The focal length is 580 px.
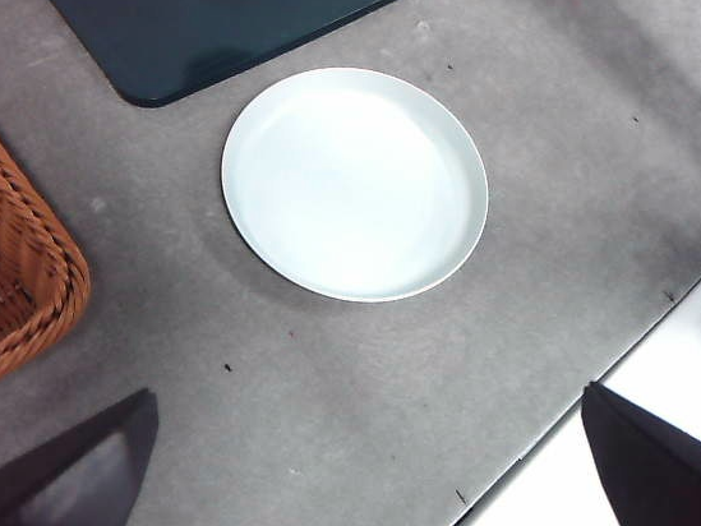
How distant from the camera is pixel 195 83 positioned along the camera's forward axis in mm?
429

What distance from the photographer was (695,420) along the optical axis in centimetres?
39.3

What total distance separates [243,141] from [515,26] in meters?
0.28

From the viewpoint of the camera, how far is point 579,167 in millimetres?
465

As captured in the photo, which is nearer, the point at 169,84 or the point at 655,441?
the point at 655,441

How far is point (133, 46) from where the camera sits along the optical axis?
434mm

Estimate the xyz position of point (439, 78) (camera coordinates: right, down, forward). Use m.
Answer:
(0.074, -0.153, 0.478)

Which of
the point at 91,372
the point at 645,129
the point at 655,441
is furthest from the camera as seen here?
the point at 645,129

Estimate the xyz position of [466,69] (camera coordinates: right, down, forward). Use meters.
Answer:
(0.098, -0.163, 0.487)

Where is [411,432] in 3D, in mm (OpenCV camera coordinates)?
(38, 105, 359)

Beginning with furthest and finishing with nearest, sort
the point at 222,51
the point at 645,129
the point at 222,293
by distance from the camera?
the point at 645,129 → the point at 222,51 → the point at 222,293

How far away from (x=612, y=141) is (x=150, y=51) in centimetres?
37.4

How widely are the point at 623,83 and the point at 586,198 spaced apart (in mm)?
136

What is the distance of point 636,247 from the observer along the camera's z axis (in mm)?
443

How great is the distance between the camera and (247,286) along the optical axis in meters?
0.38

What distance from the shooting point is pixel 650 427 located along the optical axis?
9.7 centimetres

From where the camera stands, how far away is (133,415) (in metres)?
0.11

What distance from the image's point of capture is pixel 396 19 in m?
0.50

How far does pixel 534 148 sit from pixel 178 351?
31.2 cm

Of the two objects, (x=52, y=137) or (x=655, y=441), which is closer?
(x=655, y=441)

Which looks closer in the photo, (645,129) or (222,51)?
(222,51)

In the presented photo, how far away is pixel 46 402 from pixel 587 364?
34.1 cm

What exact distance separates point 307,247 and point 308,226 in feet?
0.05
